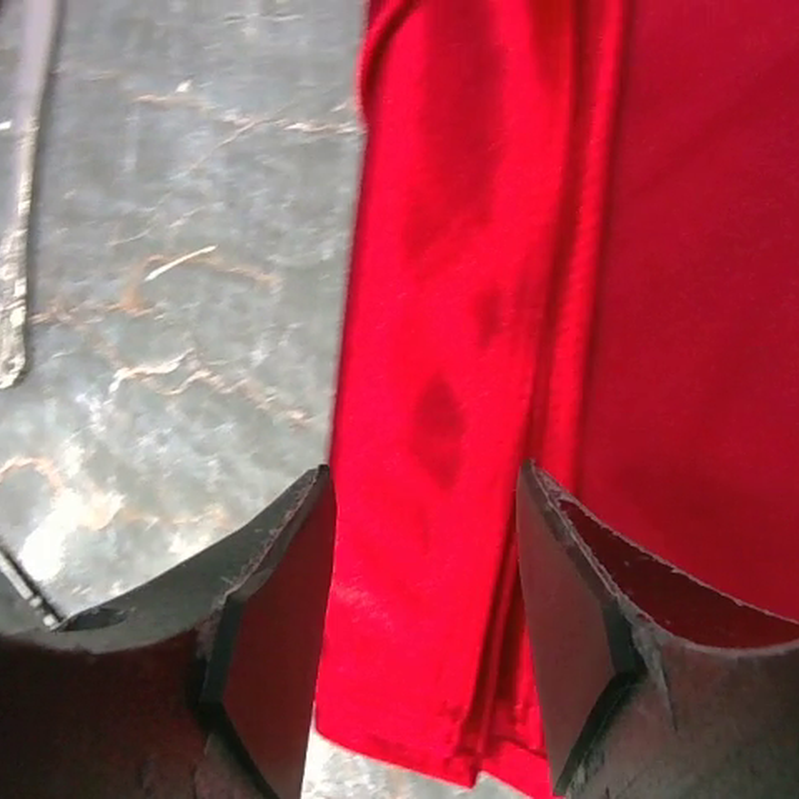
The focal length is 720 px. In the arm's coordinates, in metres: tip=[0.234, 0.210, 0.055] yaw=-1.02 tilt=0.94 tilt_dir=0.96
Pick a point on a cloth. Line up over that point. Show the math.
Cloth: pixel (751, 220)
Going straight down, the gripper lands at: (501, 459)
Error right in the picture: about 0.058 m
Error up in the picture: about 0.056 m
Picture right, in the arm's axes = (cos(yaw), sin(yaw)) = (cos(-1.02), sin(-1.02)) = (0.523, -0.852)
Picture up, in the arm's axes = (-sin(yaw), cos(yaw)) = (0.852, 0.523)
Move = error right * picture right + error up * picture up = 0.058 * (0.523, -0.852) + 0.056 * (0.852, 0.523) = (0.078, -0.020) m
Goal = tip + move = (0.234, 0.210) + (0.078, -0.020) = (0.312, 0.190) m
Distance to move = sqrt(0.078^2 + (-0.020)^2) = 0.081 m
Lined up already (within 0.02 m)? 0.081 >= 0.02, so no
